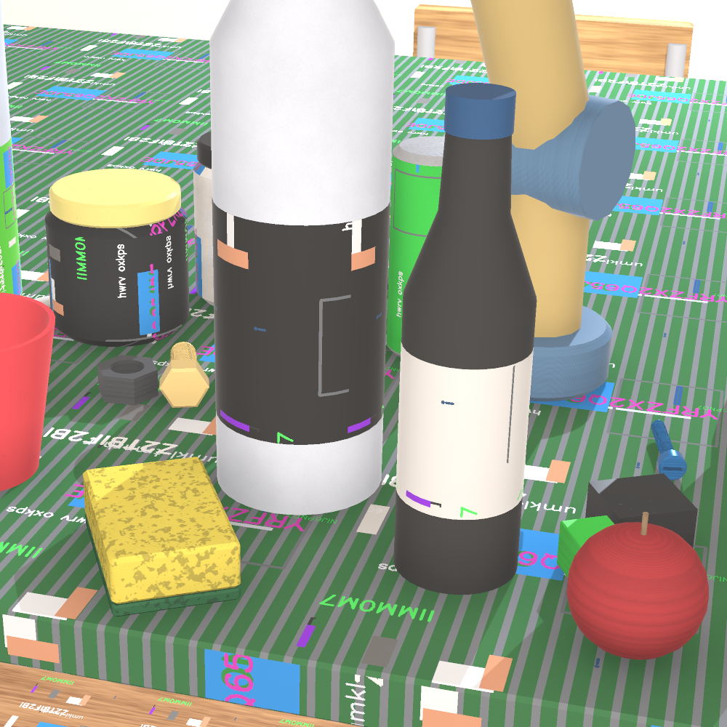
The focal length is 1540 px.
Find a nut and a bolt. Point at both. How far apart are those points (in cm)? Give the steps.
Nut: pixel (127, 379), depth ≈ 89.2 cm
Bolt: pixel (184, 378), depth ≈ 88.8 cm
Gap across the image ≈ 3.3 cm
Depth gap = 89.2 - 88.8 = 0.4 cm
Distance = √(gap across the image² + depth gap²) = √(3.3² + 0.4²) = 3.3 cm
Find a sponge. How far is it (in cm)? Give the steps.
Position in the image: (161, 536)
Edge pixels: (92, 544), (230, 524)
Apparent size = √((230 - 92)² + (544 - 524)²) = 139 px
Actual size ≈ 6.9 cm
Depth = focal length · actual size / apparent size = 1540 · 6.9 / 139 = 76.4 cm
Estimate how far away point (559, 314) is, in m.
0.912
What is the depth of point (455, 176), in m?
0.656
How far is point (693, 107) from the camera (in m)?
1.584
